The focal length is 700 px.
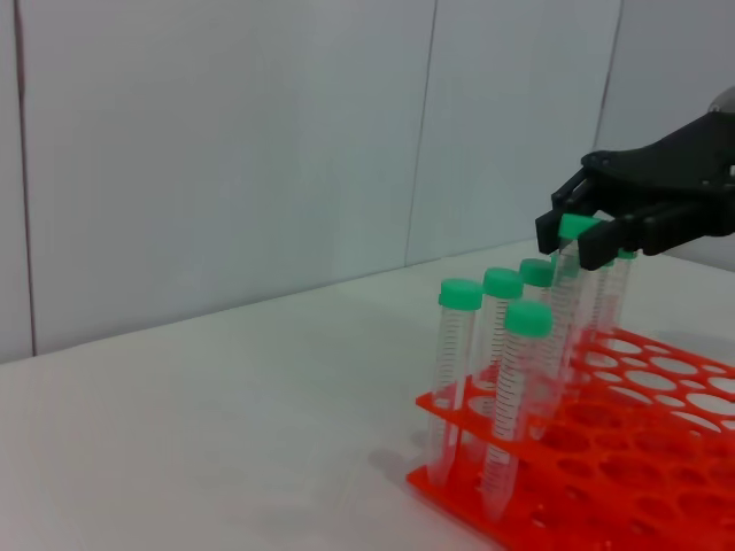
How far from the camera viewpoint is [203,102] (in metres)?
0.533

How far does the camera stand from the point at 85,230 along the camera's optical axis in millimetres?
499

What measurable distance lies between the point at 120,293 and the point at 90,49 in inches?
6.91

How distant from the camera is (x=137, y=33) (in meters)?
0.482

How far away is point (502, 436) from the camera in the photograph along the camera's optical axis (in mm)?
330

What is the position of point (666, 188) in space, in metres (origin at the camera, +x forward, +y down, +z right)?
(0.371, -0.047, 0.161)

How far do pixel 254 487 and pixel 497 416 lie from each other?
0.134 meters

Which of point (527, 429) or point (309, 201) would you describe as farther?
point (309, 201)

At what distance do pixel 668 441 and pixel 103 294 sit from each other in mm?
391

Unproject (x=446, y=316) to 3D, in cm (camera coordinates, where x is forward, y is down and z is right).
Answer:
(33.9, 1.8, 4.2)

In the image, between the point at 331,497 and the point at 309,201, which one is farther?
the point at 309,201

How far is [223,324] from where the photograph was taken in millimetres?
570

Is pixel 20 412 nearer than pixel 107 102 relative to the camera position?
Yes

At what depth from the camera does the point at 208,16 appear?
0.515m

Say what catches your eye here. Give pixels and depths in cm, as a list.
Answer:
- rack [620,460]: 32.7 cm

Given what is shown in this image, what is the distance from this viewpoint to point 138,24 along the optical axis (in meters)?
0.481

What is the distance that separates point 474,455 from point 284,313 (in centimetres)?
26.5

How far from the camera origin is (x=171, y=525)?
33.4cm
